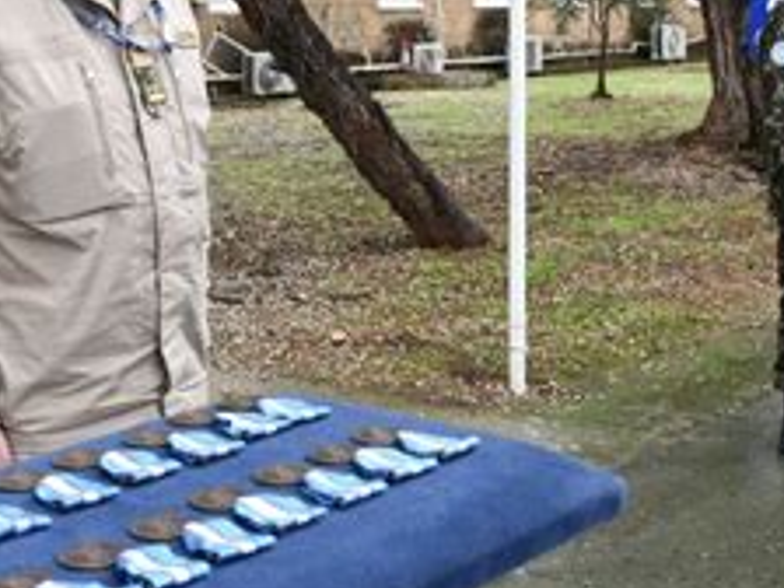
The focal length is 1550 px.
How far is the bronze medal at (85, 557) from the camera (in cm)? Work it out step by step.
Edge pixels: (58, 554), (116, 556)
Real size ≈ 7.0 cm
Apparent size = √((116 − 58)² + (556 − 554)²) = 58 px
Depth = focal length × real size / apparent size = 1550 × 7.0 / 58 = 187.1 cm
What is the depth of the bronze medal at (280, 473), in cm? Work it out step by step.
Edge pixels: (253, 475), (304, 475)
Real size ≈ 7.1 cm
Apparent size = 304 − 253 = 51 px
Depth = focal length × real size / apparent size = 1550 × 7.1 / 51 = 215.8 cm
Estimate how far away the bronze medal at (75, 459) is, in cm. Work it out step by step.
Edge pixels: (55, 458), (98, 459)
Real size ≈ 6.2 cm
Apparent size = √((98 − 55)² + (459 − 458)²) = 43 px
Depth = focal length × real size / apparent size = 1550 × 6.2 / 43 = 223.5 cm
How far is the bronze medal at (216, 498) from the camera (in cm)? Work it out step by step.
Edge pixels: (188, 498), (237, 498)
Real size ≈ 6.5 cm
Apparent size = 237 − 188 = 49 px
Depth = focal length × real size / apparent size = 1550 × 6.5 / 49 = 205.6 cm
